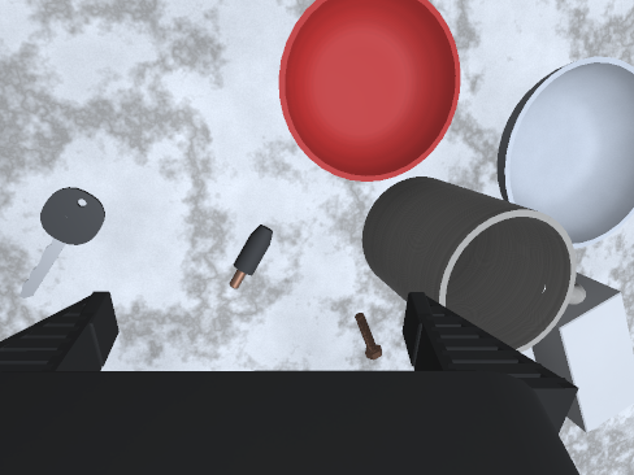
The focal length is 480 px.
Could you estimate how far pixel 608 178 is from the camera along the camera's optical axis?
0.30m

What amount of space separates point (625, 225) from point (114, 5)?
13.54 inches

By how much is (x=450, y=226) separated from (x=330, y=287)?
0.311ft

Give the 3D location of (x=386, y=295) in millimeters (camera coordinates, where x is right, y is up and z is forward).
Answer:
(42, -35, 294)

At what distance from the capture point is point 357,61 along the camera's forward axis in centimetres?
24.4

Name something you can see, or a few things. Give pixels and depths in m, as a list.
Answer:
- key [65, 229]: 0.227 m
- plug [251, 255]: 0.249 m
- box [593, 354]: 0.308 m
- mug [490, 274]: 0.268 m
- bolt [368, 338]: 0.291 m
- bowl [369, 79]: 0.248 m

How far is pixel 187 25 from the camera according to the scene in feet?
0.72

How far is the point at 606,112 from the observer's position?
0.29 m

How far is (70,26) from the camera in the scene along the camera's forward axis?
0.675 feet

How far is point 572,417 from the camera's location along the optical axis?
335 millimetres

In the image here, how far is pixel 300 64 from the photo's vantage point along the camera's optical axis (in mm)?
231

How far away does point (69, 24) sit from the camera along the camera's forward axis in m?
0.20

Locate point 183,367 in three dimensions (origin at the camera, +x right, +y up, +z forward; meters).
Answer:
(-0.075, -0.073, 0.269)
